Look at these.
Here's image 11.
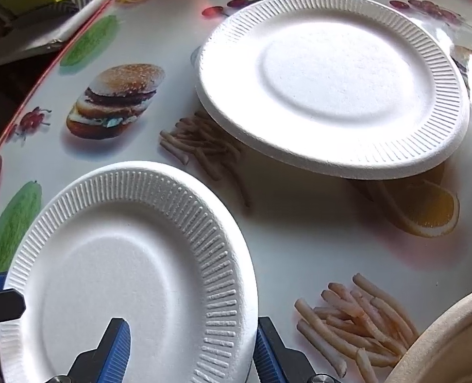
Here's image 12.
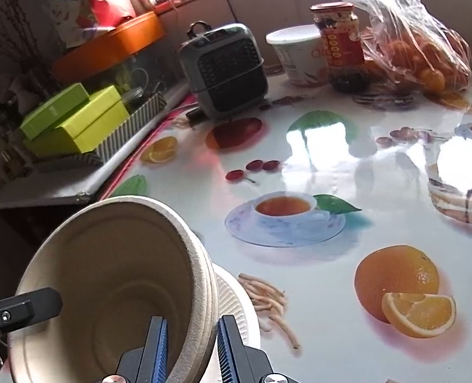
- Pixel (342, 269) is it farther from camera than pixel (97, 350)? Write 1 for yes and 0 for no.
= 1
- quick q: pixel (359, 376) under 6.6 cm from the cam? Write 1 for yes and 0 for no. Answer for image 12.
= 0
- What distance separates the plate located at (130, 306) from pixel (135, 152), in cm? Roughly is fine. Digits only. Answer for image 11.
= 10
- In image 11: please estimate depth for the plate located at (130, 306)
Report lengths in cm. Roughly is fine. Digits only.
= 14
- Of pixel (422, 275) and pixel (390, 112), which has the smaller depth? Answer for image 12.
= pixel (422, 275)
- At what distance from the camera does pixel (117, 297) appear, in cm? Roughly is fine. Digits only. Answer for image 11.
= 14
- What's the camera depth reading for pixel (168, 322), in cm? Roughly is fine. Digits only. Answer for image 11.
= 13
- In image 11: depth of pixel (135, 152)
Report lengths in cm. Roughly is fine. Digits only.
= 19
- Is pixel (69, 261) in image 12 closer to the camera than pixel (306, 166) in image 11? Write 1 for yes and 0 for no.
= 0
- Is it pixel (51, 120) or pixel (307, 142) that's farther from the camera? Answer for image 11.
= pixel (51, 120)
